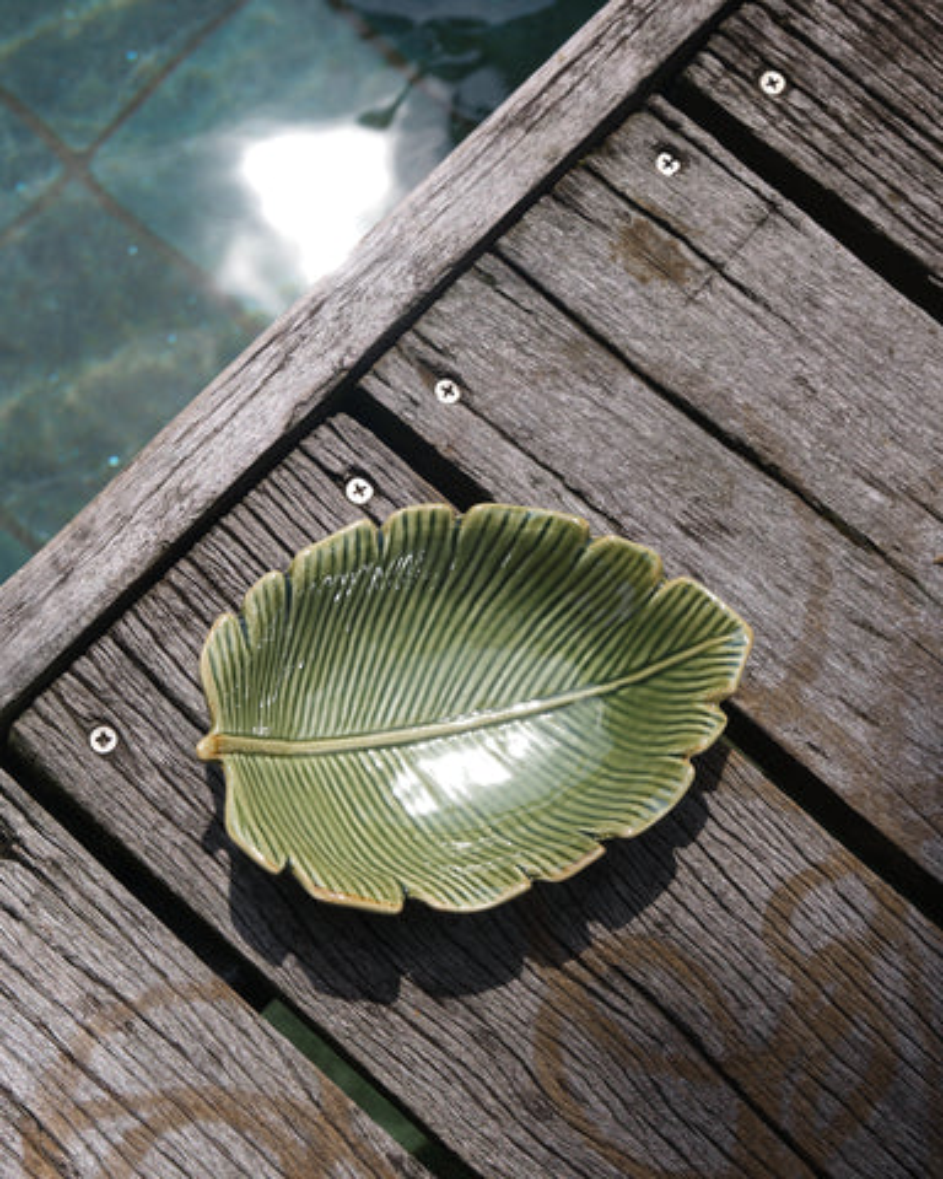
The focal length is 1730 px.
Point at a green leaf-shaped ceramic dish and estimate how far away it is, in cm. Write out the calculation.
Pixel: (460, 703)
Endpoints: (200, 752), (750, 639)
Size in pixels = sqrt((750 - 200)^2 + (752 - 639)^2) = 561 px
True size: about 18.5 cm
Distance from the camera = focal length * true size / size in pixels = 1730 * 18.5 / 561 = 57.0 cm
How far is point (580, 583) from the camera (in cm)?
57.2
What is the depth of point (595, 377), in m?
0.60
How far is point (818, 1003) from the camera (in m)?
0.57
